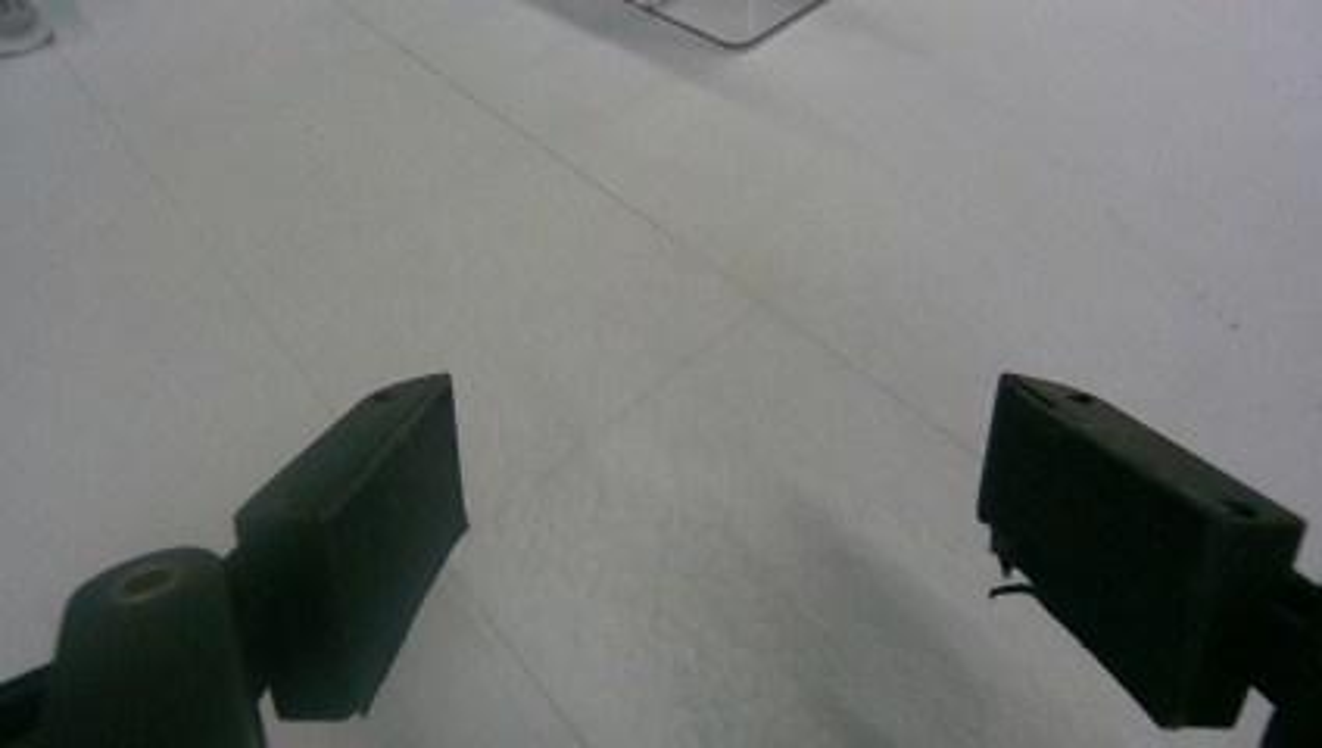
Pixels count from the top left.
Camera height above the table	5 inches.
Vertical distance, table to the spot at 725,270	0 inches.
